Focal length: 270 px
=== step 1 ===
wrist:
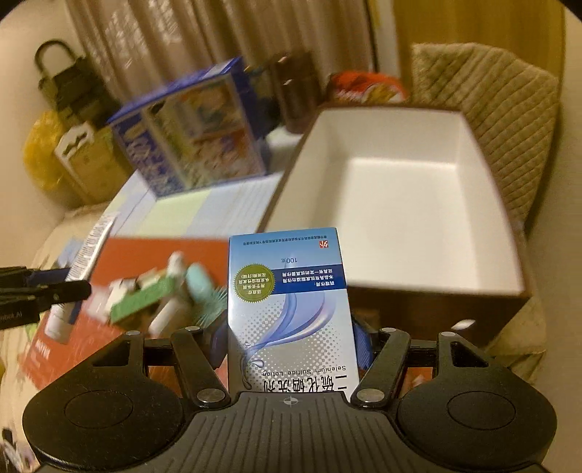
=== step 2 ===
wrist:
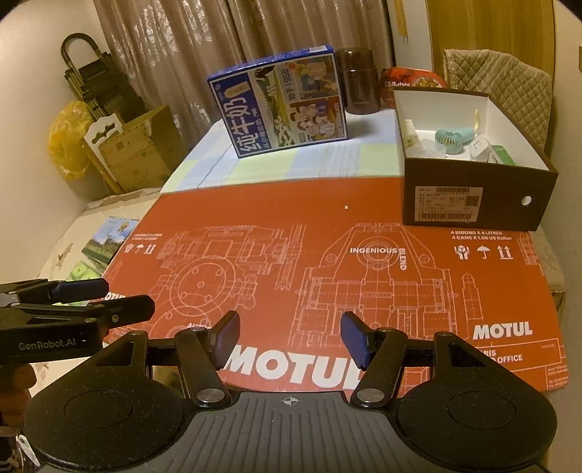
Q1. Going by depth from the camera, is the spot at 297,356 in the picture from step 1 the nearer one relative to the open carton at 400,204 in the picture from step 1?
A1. yes

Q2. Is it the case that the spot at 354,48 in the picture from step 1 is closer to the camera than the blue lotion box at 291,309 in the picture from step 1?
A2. no

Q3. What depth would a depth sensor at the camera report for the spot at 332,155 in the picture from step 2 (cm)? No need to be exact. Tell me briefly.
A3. 56 centimetres.

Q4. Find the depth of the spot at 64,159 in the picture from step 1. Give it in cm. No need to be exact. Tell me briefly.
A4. Depth: 109 centimetres.

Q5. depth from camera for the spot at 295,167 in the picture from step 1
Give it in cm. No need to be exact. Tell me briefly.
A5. Close to 32 centimetres.

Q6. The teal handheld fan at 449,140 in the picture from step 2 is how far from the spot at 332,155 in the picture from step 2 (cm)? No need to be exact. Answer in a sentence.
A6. They're about 26 centimetres apart.

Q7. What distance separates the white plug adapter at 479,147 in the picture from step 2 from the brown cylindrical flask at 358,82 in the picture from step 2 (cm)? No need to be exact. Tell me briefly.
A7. Somewhere around 37 centimetres.

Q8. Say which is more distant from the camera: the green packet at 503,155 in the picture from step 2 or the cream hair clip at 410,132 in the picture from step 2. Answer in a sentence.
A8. It would be the cream hair clip.

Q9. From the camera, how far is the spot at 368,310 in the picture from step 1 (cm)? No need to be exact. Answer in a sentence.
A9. The camera is 22 centimetres from the spot at 368,310 in the picture from step 1.

